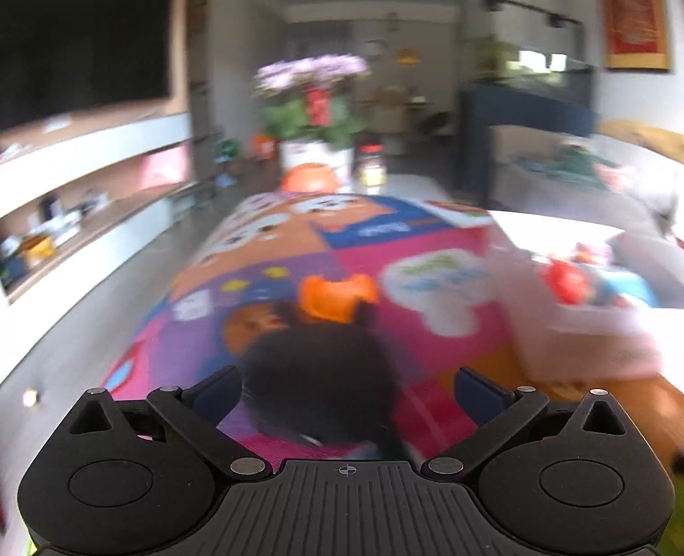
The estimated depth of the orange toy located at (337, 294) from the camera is 10.9 inches.
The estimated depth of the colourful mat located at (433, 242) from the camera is 16.1 inches.
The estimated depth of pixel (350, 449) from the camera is 6.9 inches.
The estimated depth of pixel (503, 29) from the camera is 95.4 inches.
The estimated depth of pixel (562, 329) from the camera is 7.3 inches.
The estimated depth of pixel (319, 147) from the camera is 42.1 inches.
